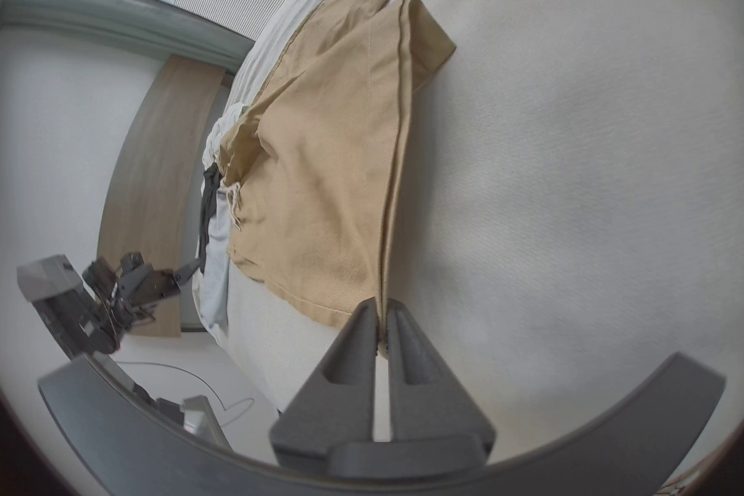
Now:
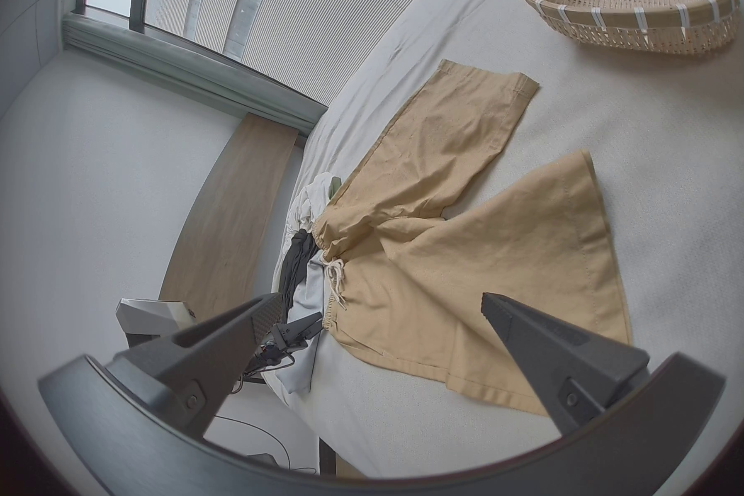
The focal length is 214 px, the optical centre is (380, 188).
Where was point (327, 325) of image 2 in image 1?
[230, 251]
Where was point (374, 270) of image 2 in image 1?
[260, 185]
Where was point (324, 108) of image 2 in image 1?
[252, 42]
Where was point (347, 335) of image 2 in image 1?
[240, 255]
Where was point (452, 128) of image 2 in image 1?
[327, 28]
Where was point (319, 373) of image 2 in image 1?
[229, 302]
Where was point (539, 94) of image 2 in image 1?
out of view
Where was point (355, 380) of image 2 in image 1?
[249, 301]
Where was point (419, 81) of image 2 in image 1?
out of view
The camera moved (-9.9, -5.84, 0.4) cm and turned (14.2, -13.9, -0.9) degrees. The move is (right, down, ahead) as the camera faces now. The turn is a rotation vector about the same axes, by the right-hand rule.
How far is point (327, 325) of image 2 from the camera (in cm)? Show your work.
Match in image 1: (230, 251)
Lens distortion: too large to triangulate
Depth by eye ≈ 36.3 cm
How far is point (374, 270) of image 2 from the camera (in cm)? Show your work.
Match in image 1: (260, 185)
Lens distortion: too large to triangulate
Depth by eye ≈ 32.7 cm
